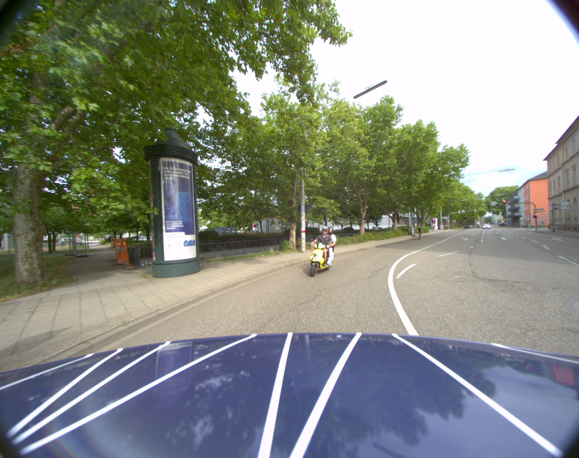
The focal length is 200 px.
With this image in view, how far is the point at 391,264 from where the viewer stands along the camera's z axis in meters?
9.48

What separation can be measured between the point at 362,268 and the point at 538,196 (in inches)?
2893

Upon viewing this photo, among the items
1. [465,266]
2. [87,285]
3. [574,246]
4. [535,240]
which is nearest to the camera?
[87,285]

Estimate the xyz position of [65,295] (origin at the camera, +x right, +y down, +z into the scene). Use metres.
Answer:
(-6.07, 1.74, 5.48)

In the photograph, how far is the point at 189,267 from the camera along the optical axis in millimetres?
6995

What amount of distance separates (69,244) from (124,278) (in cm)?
1650

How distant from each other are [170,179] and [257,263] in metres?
5.25

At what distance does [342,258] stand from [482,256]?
723cm

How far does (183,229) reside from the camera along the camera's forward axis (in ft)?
22.7

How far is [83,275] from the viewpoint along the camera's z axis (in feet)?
28.9

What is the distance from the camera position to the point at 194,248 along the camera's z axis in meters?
7.31

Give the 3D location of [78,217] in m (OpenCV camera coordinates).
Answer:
(-18.74, -1.23, 17.99)

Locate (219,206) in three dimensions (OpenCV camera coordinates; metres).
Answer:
(-5.93, -2.08, 17.08)

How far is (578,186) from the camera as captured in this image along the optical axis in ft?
83.4

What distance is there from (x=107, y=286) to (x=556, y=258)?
1833 cm

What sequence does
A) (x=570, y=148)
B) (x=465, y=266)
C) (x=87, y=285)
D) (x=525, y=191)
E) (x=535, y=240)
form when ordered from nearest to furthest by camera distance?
(x=87, y=285), (x=465, y=266), (x=535, y=240), (x=570, y=148), (x=525, y=191)

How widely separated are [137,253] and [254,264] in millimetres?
5194

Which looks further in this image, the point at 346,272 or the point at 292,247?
the point at 292,247

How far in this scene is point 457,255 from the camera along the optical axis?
441 inches

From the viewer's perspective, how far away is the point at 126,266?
29.8 feet

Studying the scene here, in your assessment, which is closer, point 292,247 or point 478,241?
point 292,247

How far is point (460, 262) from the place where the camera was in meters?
9.26

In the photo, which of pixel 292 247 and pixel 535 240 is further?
pixel 535 240
